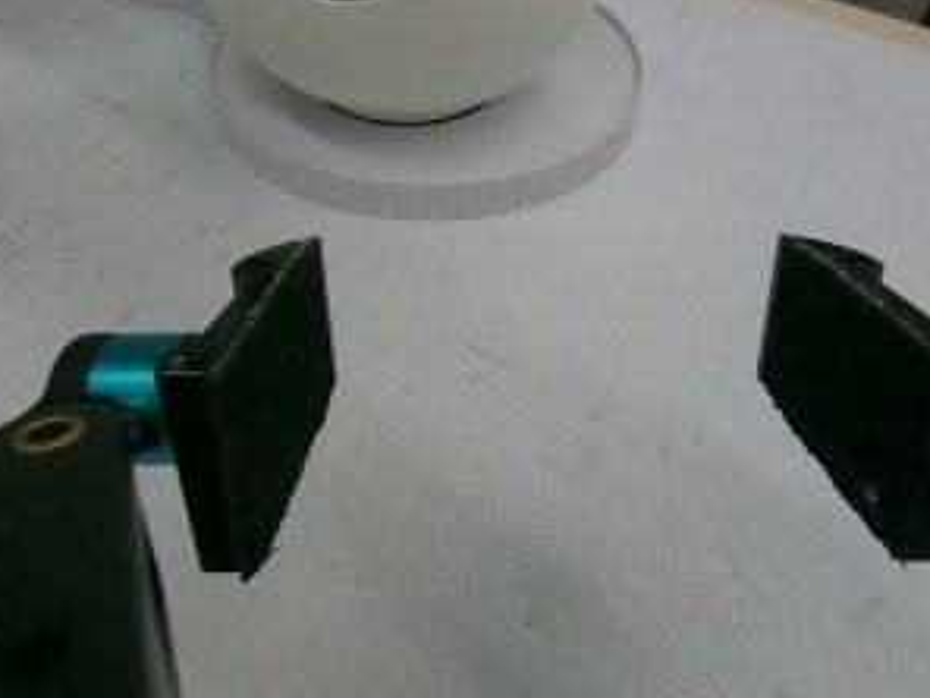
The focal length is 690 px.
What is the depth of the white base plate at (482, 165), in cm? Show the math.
Physical size ≈ 14.5 cm
Opposite edges: (226, 135), (637, 107)
Apparent size = sqrt((637 - 226)^2 + (135 - 107)^2) = 412 px
Distance from the camera = focal length * physical size / apparent size = 690 * 14.5 / 412 = 24.3 cm
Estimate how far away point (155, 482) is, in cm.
16.1
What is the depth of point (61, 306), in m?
0.192
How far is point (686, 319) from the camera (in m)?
0.202
